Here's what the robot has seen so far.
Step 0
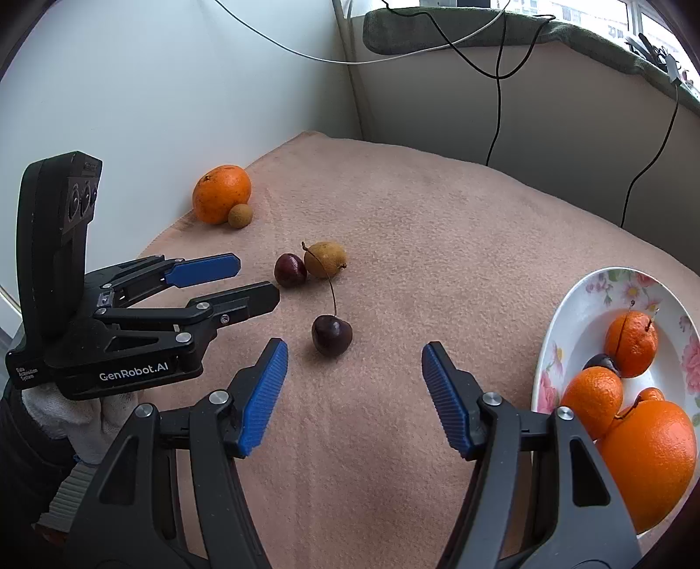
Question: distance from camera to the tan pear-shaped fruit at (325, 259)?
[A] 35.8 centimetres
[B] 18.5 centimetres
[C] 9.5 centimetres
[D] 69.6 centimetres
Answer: B

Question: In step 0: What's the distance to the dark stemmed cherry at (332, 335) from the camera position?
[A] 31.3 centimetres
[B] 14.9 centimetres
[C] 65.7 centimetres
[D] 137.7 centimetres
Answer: B

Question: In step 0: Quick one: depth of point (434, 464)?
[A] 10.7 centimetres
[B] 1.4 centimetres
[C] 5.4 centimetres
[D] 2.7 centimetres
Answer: A

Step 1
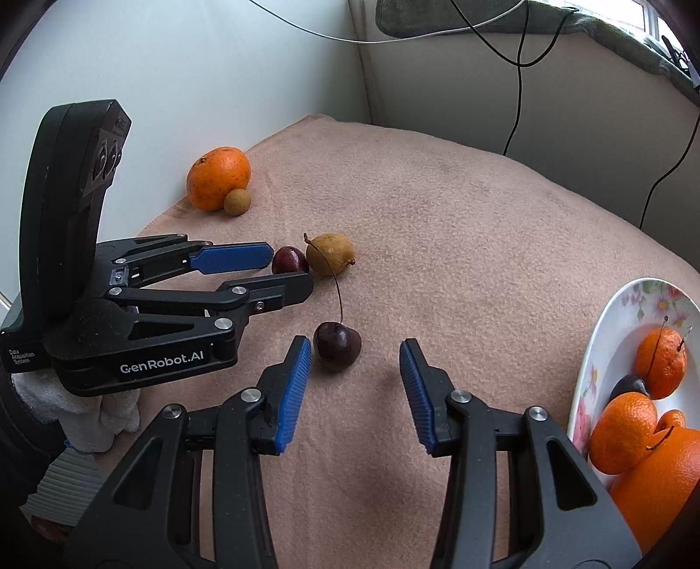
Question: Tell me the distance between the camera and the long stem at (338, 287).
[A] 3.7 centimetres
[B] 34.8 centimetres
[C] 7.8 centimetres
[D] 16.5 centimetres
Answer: D

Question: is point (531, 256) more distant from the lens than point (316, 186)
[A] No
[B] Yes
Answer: A

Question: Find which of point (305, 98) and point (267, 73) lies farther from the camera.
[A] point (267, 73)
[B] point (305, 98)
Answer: B

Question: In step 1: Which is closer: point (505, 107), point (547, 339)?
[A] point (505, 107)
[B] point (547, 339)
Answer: B

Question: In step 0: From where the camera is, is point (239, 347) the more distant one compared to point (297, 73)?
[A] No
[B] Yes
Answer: A

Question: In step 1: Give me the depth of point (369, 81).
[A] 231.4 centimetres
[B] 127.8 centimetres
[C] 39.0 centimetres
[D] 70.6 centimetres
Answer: C

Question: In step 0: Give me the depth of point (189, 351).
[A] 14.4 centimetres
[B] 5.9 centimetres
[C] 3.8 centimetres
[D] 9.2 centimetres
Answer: D

